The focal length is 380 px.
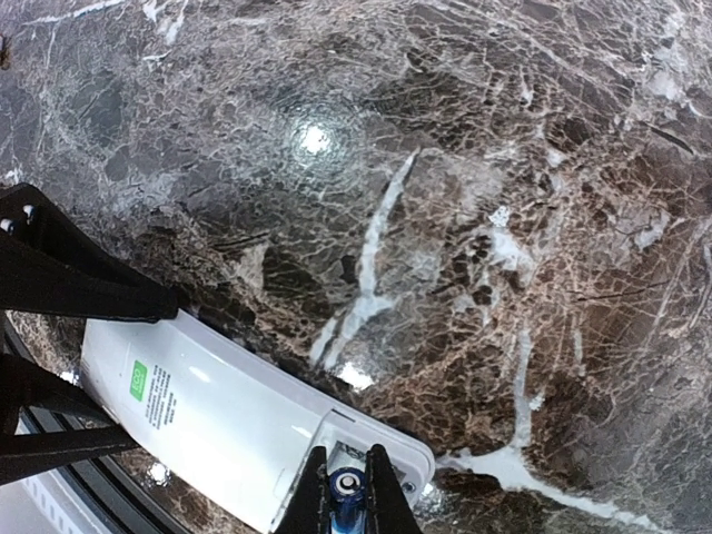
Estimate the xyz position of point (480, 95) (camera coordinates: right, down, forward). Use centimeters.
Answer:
(4.0, -5.2, 10.2)

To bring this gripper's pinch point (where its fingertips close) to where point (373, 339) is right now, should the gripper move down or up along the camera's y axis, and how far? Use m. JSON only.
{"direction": "up", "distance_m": 0.031}

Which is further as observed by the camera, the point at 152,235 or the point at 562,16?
the point at 152,235

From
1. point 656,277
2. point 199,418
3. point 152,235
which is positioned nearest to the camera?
point 656,277

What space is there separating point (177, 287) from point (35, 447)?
0.08 metres

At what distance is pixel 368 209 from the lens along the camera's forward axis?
11.2 centimetres

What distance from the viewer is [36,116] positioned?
0.560ft

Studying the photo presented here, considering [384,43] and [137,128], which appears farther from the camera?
[137,128]

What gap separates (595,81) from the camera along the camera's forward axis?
91mm

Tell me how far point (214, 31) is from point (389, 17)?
0.239 ft

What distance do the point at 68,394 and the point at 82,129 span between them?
127 millimetres

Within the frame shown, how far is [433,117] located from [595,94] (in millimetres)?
53

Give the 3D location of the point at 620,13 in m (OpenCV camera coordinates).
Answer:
(0.093, -0.086, 0.086)

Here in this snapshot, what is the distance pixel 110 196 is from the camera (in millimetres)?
144

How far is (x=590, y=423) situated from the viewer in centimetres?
9.2

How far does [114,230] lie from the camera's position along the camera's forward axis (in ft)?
0.47

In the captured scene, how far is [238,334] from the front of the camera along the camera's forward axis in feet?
0.41

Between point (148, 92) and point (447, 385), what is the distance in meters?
0.16

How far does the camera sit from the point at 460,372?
0.10m

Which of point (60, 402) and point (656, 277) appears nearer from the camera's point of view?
point (656, 277)

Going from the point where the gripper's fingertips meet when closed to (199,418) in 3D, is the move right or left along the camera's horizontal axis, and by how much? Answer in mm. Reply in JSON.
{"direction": "left", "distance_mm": 47}

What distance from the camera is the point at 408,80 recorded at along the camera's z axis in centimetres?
10.8

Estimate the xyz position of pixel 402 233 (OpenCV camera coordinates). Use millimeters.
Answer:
(16, -10, 109)

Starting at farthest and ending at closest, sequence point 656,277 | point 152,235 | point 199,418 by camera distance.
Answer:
point 152,235 → point 199,418 → point 656,277

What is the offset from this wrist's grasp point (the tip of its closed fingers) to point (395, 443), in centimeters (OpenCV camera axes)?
(1.4, -0.2, 0.7)

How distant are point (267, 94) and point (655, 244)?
0.14 meters

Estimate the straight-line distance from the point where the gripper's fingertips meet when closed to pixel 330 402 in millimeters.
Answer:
20
